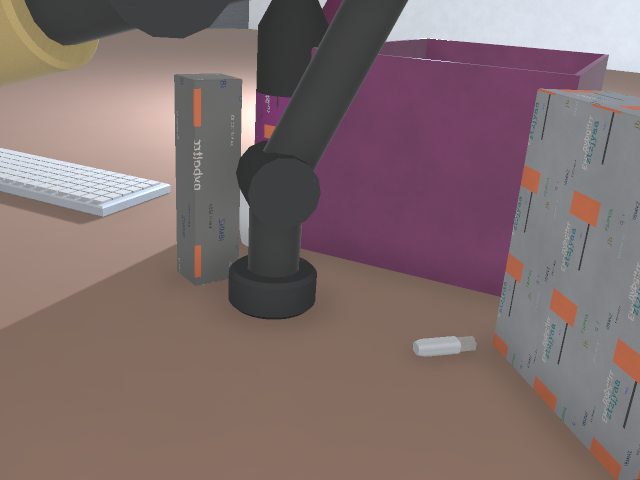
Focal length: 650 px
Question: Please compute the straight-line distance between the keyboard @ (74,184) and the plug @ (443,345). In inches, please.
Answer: about 22.0in

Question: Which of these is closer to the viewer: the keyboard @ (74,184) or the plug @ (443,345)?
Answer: the plug

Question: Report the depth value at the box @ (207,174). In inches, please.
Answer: about 23.5in

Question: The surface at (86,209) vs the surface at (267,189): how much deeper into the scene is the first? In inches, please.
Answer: about 10.6in

